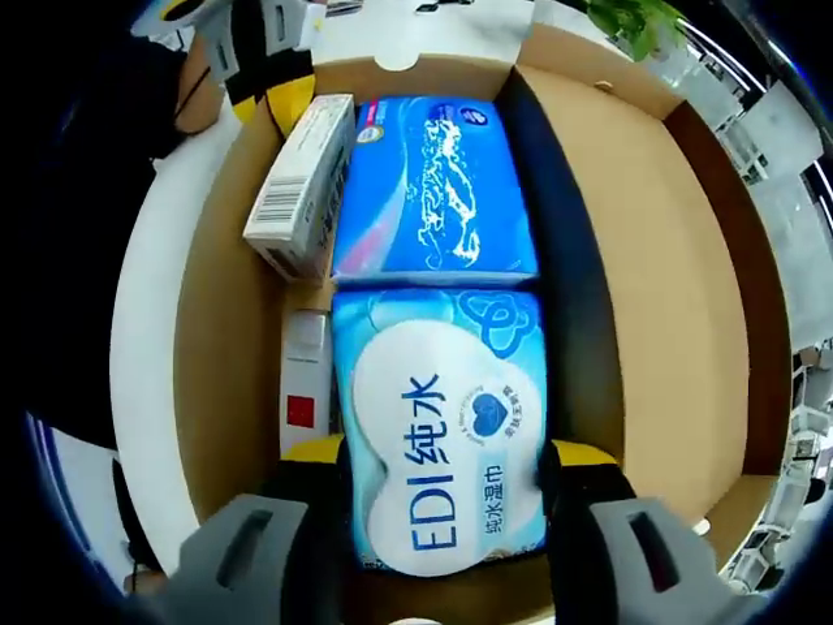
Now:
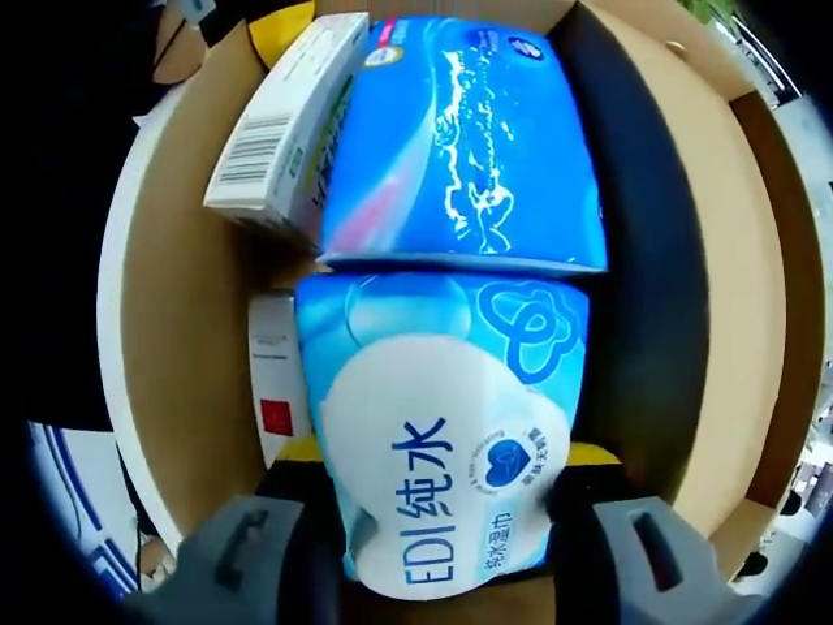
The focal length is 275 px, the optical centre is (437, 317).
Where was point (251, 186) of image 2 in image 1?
[281, 224]
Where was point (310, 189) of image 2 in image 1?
[318, 233]
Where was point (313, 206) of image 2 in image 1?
[319, 247]
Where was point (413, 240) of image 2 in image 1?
[396, 263]
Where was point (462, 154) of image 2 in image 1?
[429, 201]
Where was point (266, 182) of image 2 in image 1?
[292, 222]
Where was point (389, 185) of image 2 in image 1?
[377, 227]
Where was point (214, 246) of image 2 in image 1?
[245, 271]
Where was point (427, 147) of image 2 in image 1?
[402, 200]
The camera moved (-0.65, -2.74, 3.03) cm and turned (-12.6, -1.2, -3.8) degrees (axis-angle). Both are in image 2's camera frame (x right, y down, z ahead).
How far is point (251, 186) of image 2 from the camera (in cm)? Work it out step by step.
Match in image 1: (281, 224)
Lens distortion: too large to triangulate
Depth ≈ 6.6 cm
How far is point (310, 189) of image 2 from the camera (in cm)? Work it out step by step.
Match in image 1: (318, 233)
Lens distortion: too large to triangulate
Depth ≈ 10.0 cm
